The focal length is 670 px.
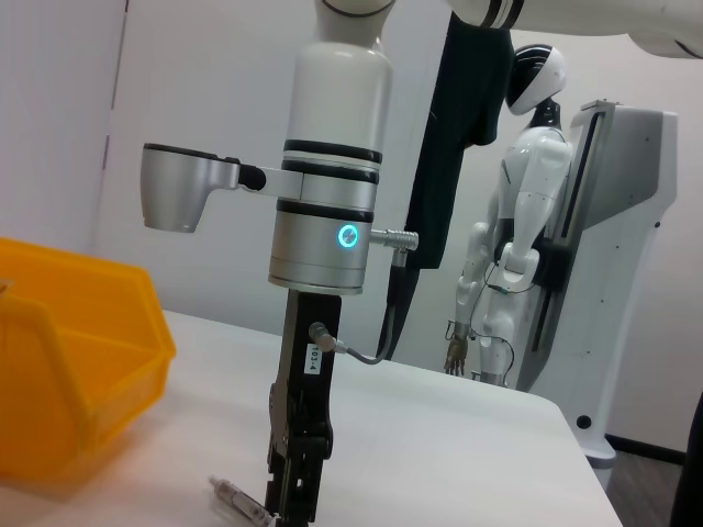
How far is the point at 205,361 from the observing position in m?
0.70

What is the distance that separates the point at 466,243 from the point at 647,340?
84.1 centimetres

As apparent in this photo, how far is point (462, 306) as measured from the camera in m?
2.37

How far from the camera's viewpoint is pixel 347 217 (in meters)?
0.37

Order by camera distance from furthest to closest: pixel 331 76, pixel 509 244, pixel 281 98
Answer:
pixel 509 244, pixel 281 98, pixel 331 76

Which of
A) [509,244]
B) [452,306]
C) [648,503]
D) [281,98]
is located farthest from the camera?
[452,306]

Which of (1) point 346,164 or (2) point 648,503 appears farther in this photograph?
(2) point 648,503

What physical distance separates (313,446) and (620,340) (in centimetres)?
181.4

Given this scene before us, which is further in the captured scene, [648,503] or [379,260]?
[648,503]

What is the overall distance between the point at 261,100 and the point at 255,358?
0.34m

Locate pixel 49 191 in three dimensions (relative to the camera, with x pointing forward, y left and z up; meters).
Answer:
(0.763, 0.332, 0.085)

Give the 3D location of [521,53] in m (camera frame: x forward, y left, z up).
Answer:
(2.023, -0.532, 0.640)

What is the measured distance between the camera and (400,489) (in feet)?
1.66

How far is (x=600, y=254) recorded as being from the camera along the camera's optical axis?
1.95m

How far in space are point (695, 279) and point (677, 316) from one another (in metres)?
0.17

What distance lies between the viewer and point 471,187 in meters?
2.67

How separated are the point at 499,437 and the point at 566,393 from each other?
1.49m

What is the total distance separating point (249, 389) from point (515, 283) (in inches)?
51.33

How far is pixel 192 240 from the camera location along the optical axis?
0.89 metres

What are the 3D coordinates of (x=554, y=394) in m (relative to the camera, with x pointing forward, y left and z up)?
(2.037, -0.636, -0.389)

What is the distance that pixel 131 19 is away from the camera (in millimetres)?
849

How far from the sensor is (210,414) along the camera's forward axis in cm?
57.4
